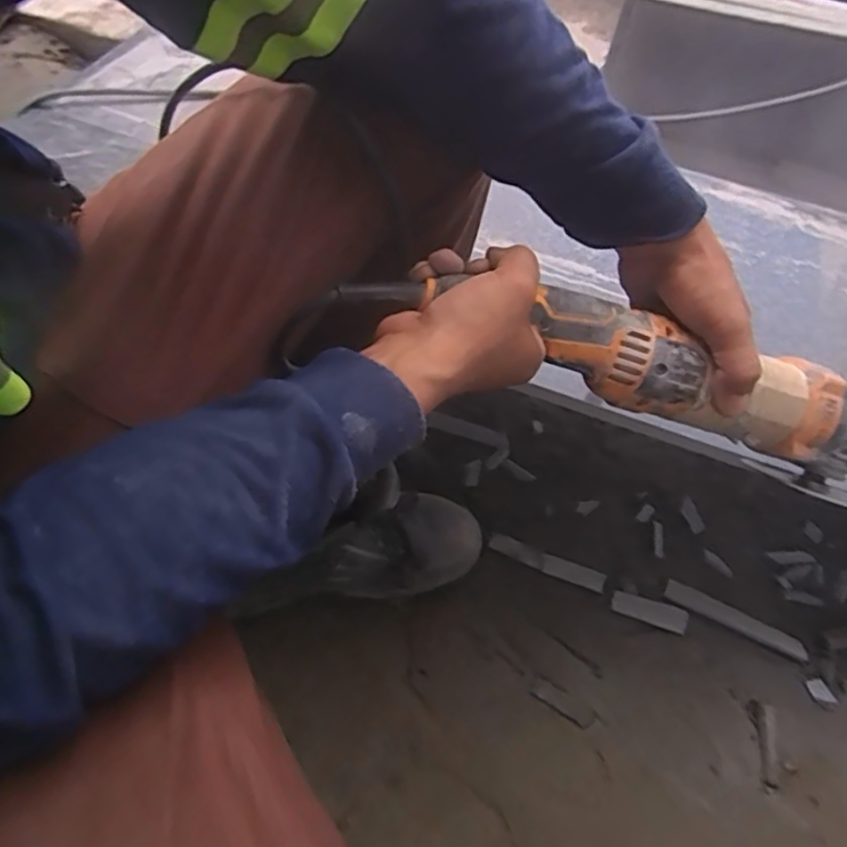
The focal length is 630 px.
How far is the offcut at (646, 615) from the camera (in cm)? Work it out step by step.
Edge pixels: (612, 597), (687, 625)
True span ≈ 8.4 cm
Apparent span = √((687 - 612)² + (625 - 597)²) = 80 px
Depth = focal length × true span / apparent span = 630 × 8.4 / 80 = 66.2 cm
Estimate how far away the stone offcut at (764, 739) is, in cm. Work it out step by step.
Edge pixels: (759, 701), (774, 790)
True span ≈ 8.6 cm
Apparent span = √((774 - 759)² + (790 - 701)²) = 90 px
Depth = focal length × true span / apparent span = 630 × 8.6 / 90 = 60.2 cm
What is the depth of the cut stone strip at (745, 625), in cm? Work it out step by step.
Edge pixels: (665, 587), (808, 654)
True span ≈ 16.5 cm
Apparent span = √((808 - 665)² + (654 - 587)²) = 158 px
Depth = focal length × true span / apparent span = 630 × 16.5 / 158 = 65.8 cm
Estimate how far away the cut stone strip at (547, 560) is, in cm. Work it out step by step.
Edge pixels: (489, 541), (604, 585)
True span ≈ 13.4 cm
Apparent span = √((604 - 489)² + (585 - 541)²) = 123 px
Depth = focal length × true span / apparent span = 630 × 13.4 / 123 = 68.6 cm
